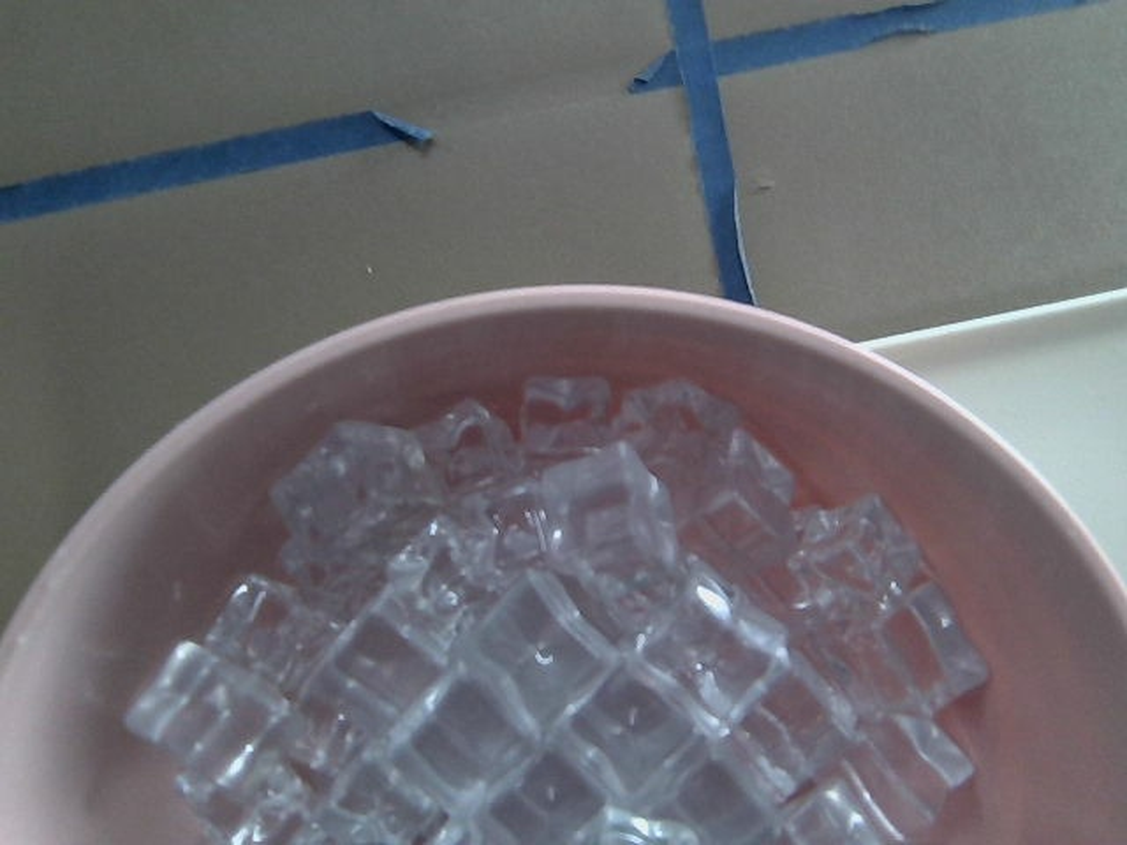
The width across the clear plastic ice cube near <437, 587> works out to 2.1 cm.
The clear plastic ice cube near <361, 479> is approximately 3.1 cm in width.
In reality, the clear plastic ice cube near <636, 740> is 2.3 cm wide.
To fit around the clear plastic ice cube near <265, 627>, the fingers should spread 2.2 cm.
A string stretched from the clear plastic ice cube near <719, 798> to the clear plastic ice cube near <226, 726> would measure 10.1 cm.
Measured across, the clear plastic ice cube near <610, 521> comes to 2.6 cm.
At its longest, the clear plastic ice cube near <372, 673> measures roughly 3.3 cm.
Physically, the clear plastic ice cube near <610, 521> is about 3.6 cm in length.
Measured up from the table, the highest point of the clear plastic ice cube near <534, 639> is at 6.4 cm.
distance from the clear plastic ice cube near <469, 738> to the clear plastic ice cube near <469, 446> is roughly 5.9 cm
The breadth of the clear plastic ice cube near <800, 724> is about 2.3 cm.
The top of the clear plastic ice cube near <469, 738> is 6.5 cm above the table.
